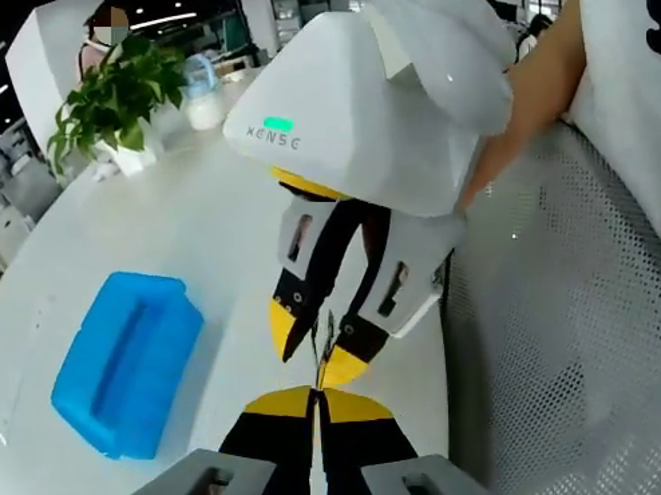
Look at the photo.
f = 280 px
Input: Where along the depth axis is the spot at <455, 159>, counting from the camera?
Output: 7.6 centimetres
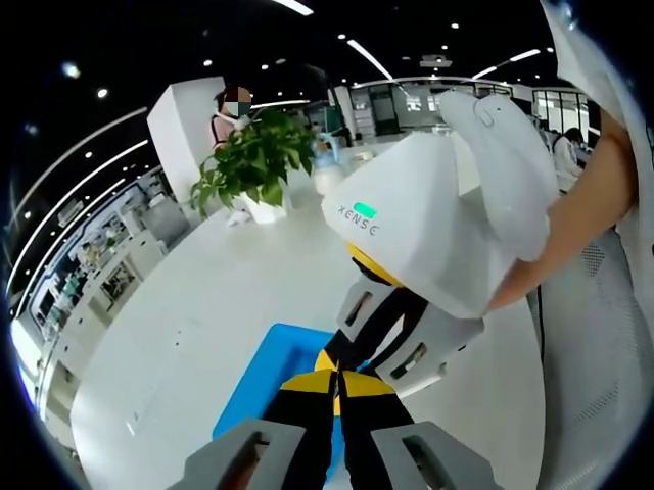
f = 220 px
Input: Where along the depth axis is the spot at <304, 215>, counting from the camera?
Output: 61.9 centimetres
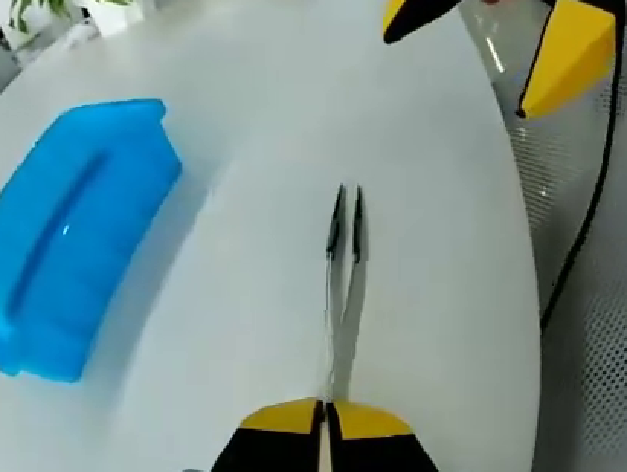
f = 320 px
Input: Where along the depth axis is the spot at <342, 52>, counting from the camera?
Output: 27.2 centimetres
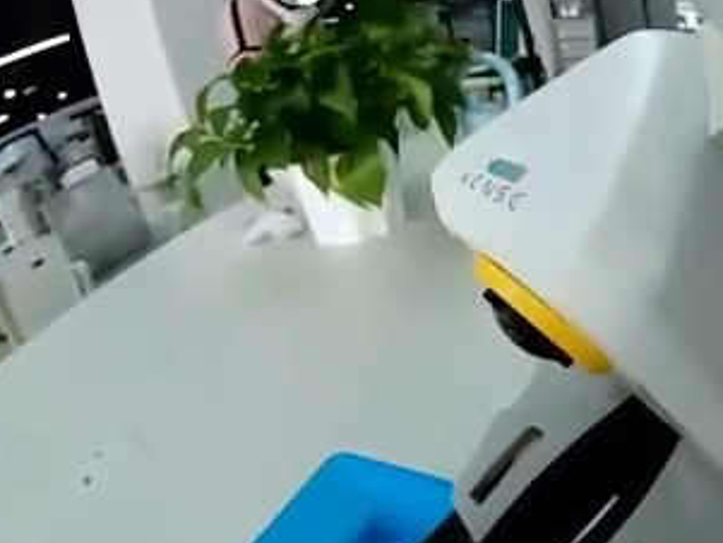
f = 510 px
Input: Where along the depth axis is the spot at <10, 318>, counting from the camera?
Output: 219.2 centimetres
